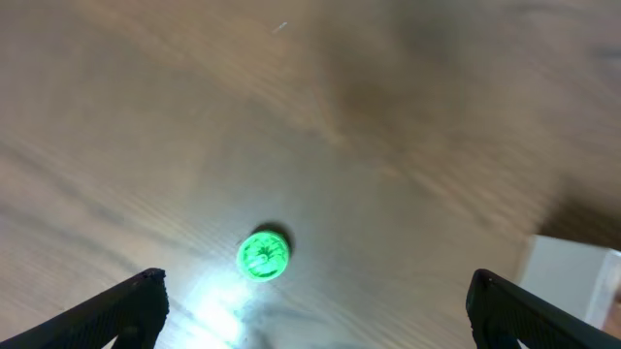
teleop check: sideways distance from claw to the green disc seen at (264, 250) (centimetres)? 5 centimetres left
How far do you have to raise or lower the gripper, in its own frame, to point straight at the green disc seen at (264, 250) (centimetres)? 15 centimetres down
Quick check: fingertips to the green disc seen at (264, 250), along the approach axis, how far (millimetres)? 194 millimetres
